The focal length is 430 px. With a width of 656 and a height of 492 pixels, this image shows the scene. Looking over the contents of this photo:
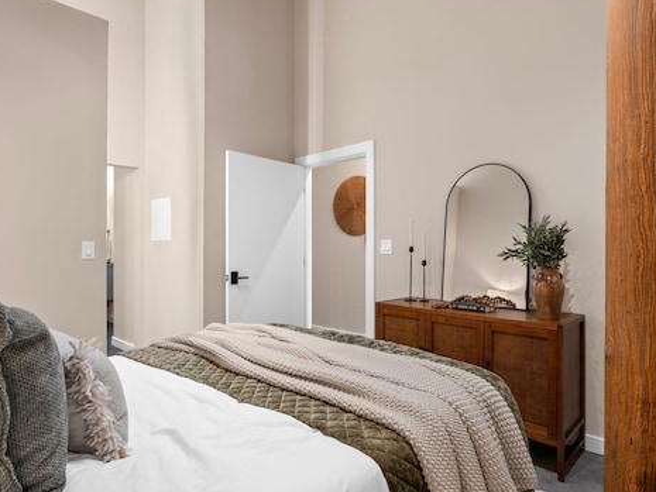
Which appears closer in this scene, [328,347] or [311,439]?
[311,439]

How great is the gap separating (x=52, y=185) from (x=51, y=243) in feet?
1.19

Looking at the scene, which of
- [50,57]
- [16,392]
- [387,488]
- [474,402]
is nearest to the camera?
[16,392]

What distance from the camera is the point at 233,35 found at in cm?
390

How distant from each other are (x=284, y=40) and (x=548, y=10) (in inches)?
100

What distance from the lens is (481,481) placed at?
116 cm

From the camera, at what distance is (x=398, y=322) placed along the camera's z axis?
2894mm

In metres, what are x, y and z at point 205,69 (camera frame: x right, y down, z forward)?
(-1.04, -1.51, 3.72)

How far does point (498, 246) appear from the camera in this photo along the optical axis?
2836 mm

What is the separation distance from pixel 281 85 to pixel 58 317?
2799 mm

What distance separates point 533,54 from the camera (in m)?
2.69

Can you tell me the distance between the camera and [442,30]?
3183 millimetres

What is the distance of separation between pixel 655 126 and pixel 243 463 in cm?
123

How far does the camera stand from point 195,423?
123 cm

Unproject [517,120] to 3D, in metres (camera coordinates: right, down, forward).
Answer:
(1.26, -0.83, 2.77)

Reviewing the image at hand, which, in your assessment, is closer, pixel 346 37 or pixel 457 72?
pixel 457 72

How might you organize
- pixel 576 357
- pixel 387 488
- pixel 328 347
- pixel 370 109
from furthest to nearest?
pixel 370 109 → pixel 576 357 → pixel 328 347 → pixel 387 488

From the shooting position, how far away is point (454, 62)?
3.11 meters

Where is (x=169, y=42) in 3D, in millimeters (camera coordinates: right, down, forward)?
(-1489, -1932, 4155)

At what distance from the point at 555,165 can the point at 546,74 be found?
1.94ft

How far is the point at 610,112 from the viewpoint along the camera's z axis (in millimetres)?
1053

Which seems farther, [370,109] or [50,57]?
[370,109]

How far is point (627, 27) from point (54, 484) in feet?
5.26
